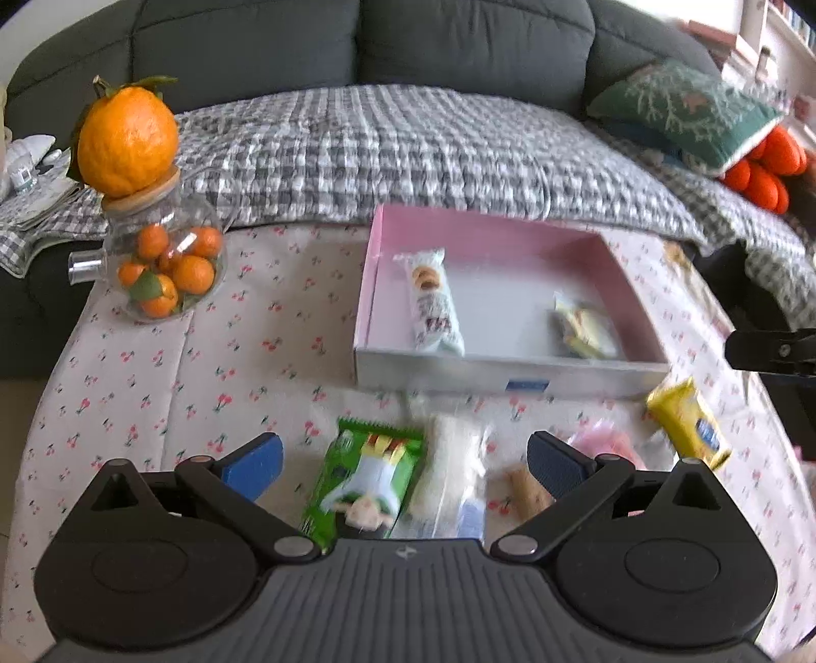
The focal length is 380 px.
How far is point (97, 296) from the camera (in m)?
0.33
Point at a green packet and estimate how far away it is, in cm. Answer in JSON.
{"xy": [370, 463], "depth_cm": 19.7}
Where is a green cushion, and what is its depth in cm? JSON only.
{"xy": [664, 97], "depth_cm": 52.7}
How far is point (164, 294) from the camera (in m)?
0.30
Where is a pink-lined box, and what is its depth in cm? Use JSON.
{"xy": [505, 268], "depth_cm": 37.7}
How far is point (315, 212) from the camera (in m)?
0.38
